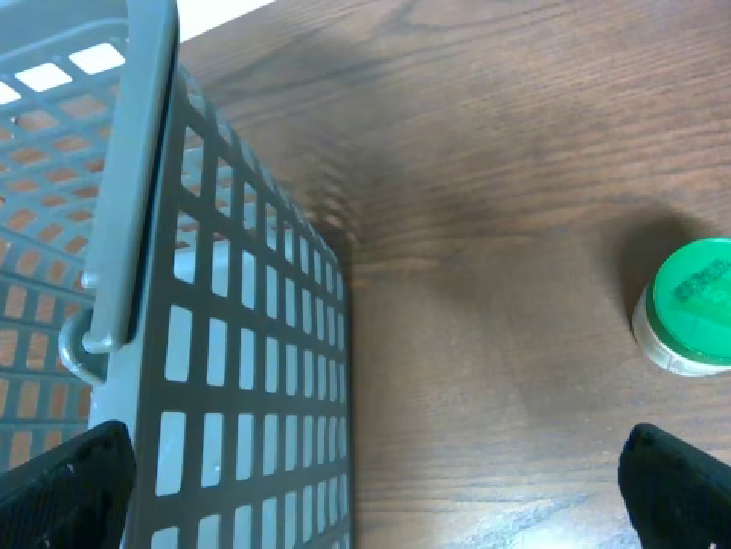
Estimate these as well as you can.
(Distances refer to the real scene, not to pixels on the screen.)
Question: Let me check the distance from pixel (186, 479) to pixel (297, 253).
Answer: About 5.9 inches, straight-line.

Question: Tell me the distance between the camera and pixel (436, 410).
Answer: Depth: 14.4 inches.

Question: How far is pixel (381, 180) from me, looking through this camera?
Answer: Looks like 17.1 inches.

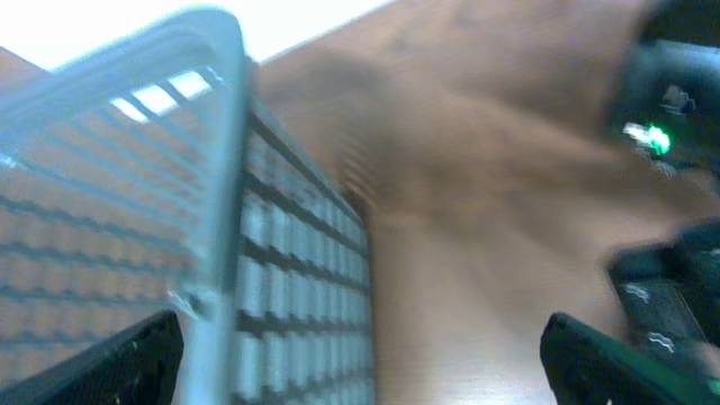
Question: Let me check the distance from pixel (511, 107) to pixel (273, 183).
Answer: About 12.0 inches, straight-line.

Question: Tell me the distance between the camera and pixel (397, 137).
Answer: Depth: 17.7 inches.

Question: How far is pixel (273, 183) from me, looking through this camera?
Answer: Looks like 8.4 inches.

